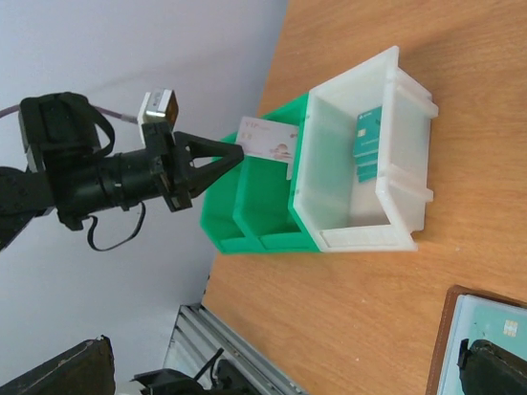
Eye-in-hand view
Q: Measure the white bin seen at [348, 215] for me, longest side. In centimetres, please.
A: I'd put the white bin seen at [348, 215] at 18.7 cm.
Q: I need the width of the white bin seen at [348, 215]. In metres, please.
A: 0.130 m, roughly.
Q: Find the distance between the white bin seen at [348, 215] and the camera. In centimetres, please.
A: 44.0 cm, roughly.
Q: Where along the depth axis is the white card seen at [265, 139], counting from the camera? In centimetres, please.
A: 45.2 cm.
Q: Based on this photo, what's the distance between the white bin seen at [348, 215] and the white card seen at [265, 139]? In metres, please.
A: I get 0.135 m.
